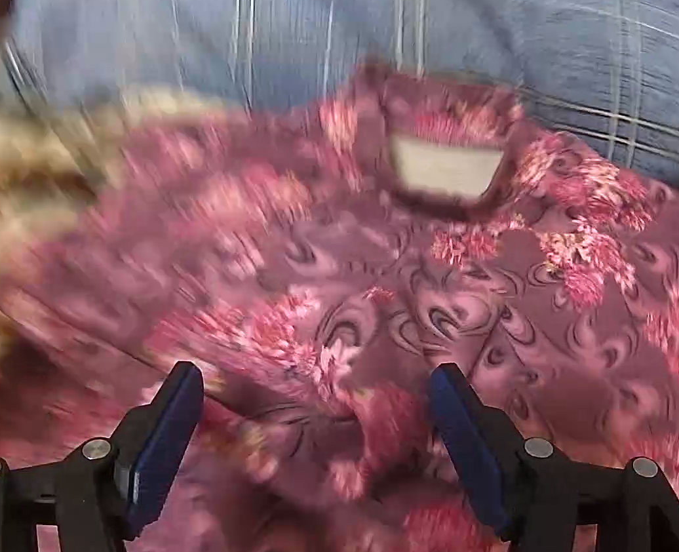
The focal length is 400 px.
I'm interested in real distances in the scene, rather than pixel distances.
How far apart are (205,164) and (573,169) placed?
0.758ft

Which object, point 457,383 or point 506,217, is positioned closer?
point 457,383

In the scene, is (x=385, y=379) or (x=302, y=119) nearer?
(x=385, y=379)

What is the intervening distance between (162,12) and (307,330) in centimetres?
29.6

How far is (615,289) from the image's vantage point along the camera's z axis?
0.568 ft

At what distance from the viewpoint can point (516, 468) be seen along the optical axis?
7.1cm

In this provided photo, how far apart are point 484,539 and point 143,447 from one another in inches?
4.58

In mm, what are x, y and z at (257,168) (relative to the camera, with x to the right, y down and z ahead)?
(-50, -66, 239)

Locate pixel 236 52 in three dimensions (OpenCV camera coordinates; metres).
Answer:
(-0.077, -0.172, 0.266)

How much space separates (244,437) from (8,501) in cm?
9.7

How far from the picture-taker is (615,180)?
193mm

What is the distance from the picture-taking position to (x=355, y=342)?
166 mm

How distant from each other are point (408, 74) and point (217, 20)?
0.155 metres

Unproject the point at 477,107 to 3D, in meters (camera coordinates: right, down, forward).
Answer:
(0.092, -0.108, 0.234)

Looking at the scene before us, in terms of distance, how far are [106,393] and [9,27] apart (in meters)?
0.512

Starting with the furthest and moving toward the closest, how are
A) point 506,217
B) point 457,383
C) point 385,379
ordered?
point 506,217
point 385,379
point 457,383

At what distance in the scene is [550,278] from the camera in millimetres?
184

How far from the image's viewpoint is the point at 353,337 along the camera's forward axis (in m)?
0.168

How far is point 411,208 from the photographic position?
8.59 inches

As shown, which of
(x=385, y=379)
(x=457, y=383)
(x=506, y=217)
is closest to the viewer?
(x=457, y=383)

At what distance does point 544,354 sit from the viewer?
0.159 m

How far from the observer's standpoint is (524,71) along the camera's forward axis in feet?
0.702

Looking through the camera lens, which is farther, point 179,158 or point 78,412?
point 179,158
